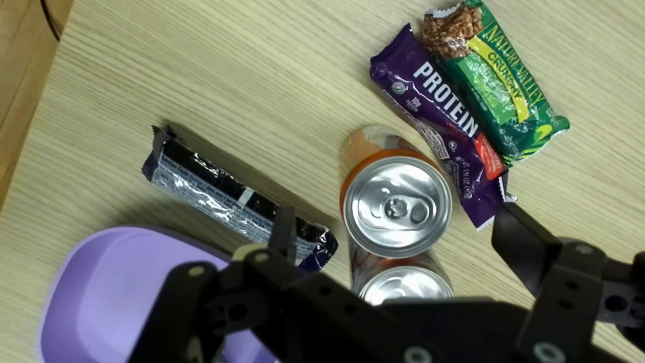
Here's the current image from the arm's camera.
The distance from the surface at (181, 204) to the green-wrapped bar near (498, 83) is 249 mm.
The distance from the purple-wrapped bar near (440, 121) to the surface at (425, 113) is 12 mm.
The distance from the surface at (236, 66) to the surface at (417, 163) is 159 mm.
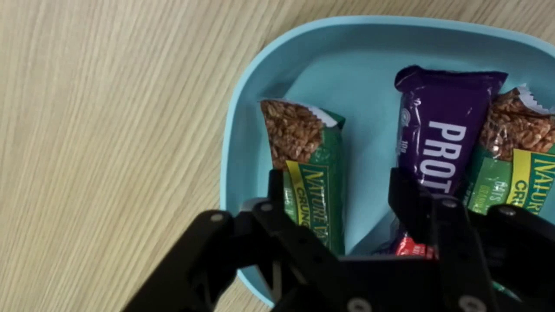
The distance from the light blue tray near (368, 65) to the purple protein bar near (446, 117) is 51 mm.
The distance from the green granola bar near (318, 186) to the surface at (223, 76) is 91 mm.
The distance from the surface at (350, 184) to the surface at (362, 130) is 37 mm.
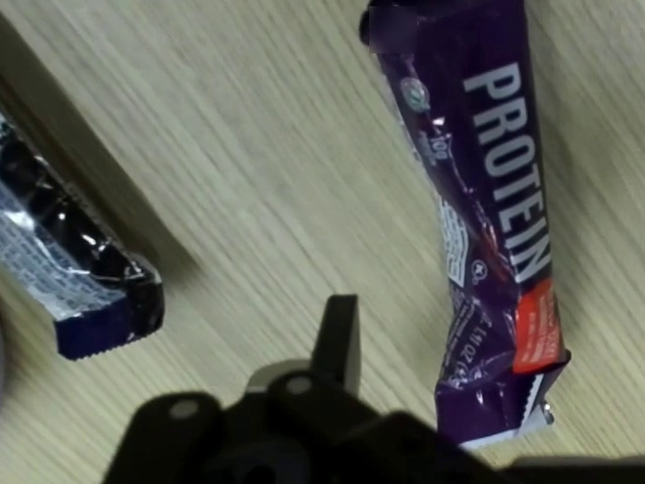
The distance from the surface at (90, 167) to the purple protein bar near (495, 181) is 133 mm.
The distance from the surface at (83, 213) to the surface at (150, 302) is 35 mm.
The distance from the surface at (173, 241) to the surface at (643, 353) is 165 mm.
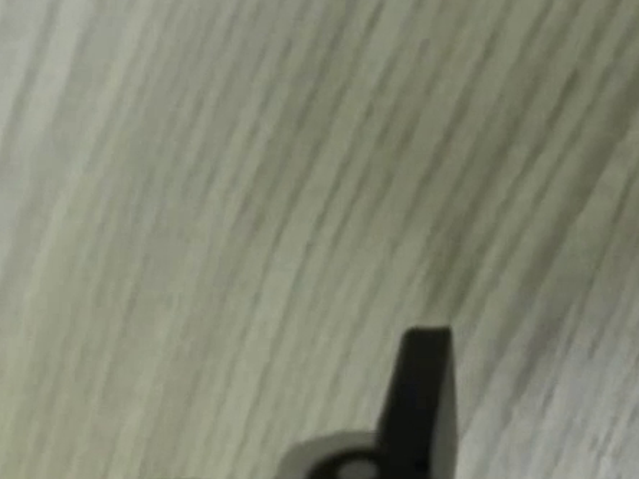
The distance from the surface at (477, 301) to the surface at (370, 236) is 21 mm.
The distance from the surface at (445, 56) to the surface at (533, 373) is 56 mm.
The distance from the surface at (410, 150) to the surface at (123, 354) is 63 mm.
